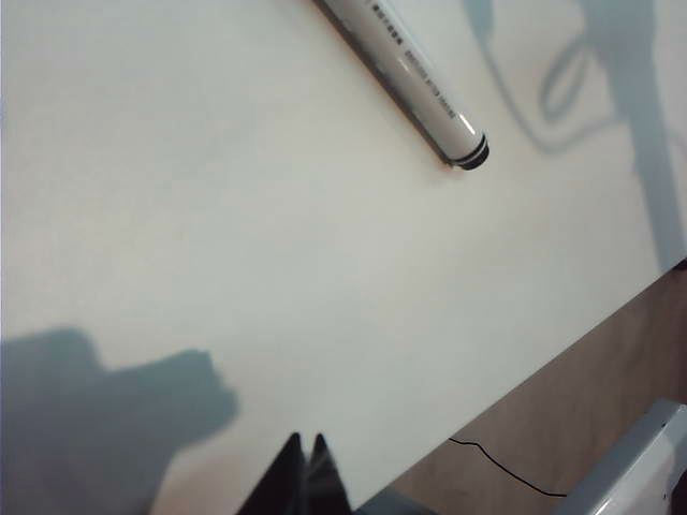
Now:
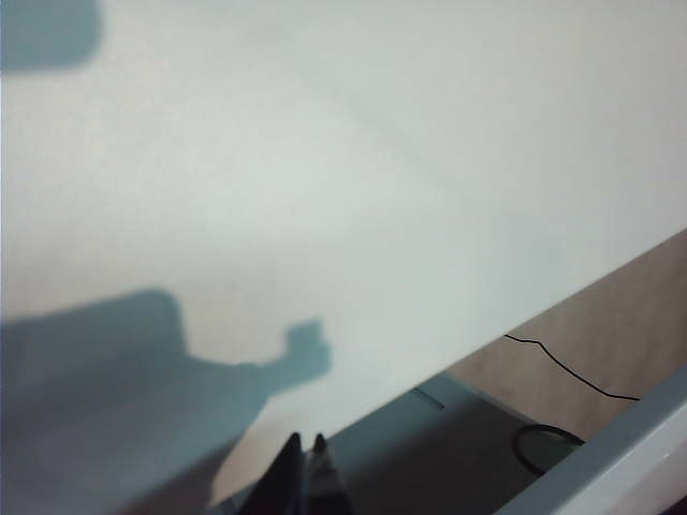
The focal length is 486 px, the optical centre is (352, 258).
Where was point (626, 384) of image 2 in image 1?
[568, 479]
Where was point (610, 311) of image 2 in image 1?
[542, 406]
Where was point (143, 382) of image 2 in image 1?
out of view
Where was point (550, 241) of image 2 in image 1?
[432, 390]
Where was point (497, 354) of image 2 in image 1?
[439, 460]
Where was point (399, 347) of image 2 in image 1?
hidden
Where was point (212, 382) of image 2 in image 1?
out of view
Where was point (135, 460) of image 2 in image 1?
out of view
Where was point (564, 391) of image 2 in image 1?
[509, 493]
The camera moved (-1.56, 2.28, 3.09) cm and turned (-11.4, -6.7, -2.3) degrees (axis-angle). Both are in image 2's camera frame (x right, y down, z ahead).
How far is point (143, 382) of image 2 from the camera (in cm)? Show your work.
Match in image 1: out of view, so can't triangulate
Depth ≈ 10.9 cm
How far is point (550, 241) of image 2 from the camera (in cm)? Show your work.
Match in image 1: (432, 390)
Lens distortion: small
Corrected for the turn = (432, 390) rotated by (11.4, 6.7, 2.3) degrees = (485, 296)
Disparity in x = 485 − 550 = -65 px
Pixels from centre = 485 − 352 = 133 px
Depth = (focal length × move right − pixels from centre × move ahead) / disparity = (486 × (-1.56) − 133 × 3.09) / (-65) = (-758.16 − 410.97) / (-65) = -1169.13 / (-65) = 18.0 cm
